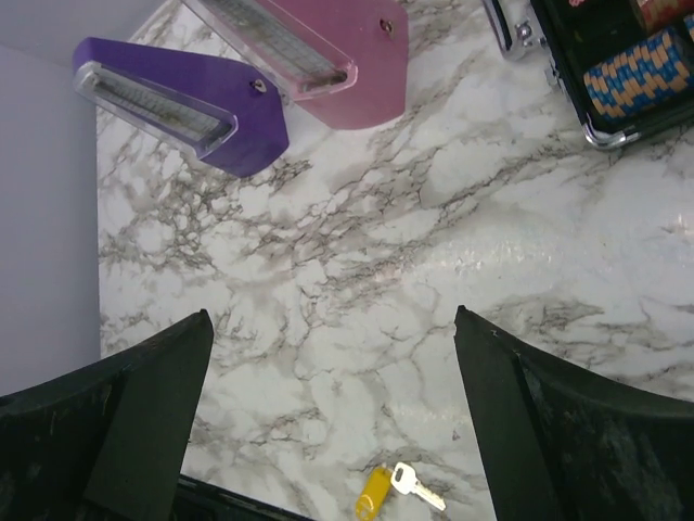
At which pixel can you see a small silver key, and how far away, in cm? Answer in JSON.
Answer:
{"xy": [406, 481], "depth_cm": 38.1}

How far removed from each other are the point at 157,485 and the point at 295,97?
0.352 meters

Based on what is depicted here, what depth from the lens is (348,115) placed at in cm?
40.1

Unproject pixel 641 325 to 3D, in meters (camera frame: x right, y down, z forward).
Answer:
(0.193, 0.041, 0.278)

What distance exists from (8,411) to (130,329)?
2.357ft

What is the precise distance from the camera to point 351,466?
0.420 meters

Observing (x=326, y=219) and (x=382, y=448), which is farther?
(x=326, y=219)

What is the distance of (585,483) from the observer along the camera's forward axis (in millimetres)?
68

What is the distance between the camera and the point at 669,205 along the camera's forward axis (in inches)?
10.66

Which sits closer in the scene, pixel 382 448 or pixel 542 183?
pixel 542 183

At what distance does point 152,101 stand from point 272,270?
21.2 centimetres

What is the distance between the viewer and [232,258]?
1.782 ft

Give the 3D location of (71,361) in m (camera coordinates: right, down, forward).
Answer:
(-0.511, 0.181, 0.771)

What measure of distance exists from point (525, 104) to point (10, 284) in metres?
0.829

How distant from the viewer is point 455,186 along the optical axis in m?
0.361

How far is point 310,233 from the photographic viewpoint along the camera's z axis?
461 millimetres

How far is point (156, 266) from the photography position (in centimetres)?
66.0
